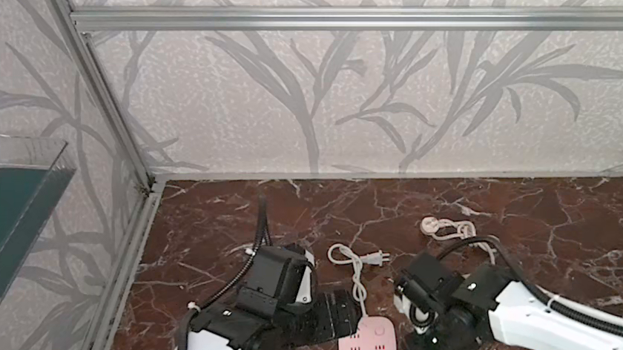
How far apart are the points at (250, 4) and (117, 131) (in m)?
0.406
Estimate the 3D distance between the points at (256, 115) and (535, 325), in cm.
80.7
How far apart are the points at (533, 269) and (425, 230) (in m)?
0.228
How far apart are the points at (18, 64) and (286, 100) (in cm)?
46.1
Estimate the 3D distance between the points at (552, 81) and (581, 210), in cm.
28.6
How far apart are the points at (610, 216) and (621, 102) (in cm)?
24.0
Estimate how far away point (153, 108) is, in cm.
113.6
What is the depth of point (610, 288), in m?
1.056
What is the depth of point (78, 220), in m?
1.033
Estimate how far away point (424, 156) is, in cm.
125.0
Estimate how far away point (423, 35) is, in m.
1.018
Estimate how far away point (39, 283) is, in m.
0.917
